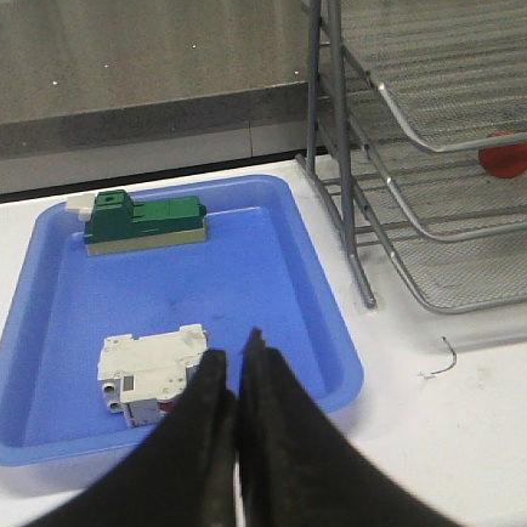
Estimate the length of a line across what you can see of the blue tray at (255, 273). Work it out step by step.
Actual span ≈ 25.7 cm
Opposite edges: (0, 341), (327, 284)
Apparent span = sqrt((327 - 0)^2 + (341 - 284)^2) = 332 px
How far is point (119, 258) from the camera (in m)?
0.584
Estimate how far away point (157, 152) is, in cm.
70.0
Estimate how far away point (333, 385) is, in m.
0.413
